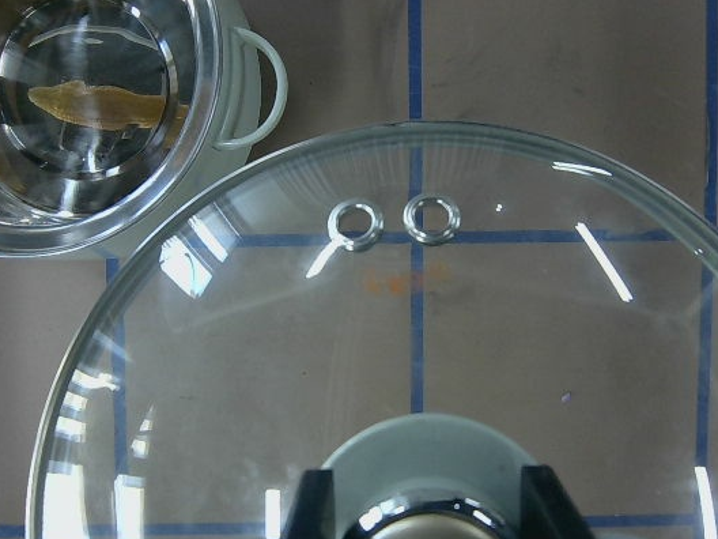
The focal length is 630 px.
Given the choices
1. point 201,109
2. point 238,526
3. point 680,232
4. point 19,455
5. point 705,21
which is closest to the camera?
point 680,232

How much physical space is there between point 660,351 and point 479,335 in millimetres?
138

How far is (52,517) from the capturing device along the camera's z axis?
0.201 m

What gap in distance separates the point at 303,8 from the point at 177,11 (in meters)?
0.102

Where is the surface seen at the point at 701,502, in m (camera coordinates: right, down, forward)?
(0.265, 0.181, 0.476)

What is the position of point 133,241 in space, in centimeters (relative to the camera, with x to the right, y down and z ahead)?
(-14.2, -1.8, 40.2)

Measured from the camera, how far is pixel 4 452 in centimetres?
52.2

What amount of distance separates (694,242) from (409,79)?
1.058ft

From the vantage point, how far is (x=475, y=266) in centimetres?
47.6

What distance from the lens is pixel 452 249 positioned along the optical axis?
1.537ft

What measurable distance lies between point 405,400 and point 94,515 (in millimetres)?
311

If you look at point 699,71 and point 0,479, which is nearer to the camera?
point 699,71

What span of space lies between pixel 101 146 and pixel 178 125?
0.059m

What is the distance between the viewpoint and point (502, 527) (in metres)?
0.138

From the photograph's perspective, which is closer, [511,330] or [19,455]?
[511,330]

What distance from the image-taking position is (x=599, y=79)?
0.485 meters

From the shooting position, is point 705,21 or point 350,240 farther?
point 705,21

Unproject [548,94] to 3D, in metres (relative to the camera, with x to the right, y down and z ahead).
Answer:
(0.149, -0.137, 0.487)

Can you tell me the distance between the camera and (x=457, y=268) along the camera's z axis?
1.597ft

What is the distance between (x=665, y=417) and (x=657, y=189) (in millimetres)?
328

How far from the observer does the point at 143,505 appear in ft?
0.738

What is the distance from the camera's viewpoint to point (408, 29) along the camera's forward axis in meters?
0.487

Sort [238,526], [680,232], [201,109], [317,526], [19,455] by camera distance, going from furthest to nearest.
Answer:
[19,455]
[201,109]
[238,526]
[680,232]
[317,526]
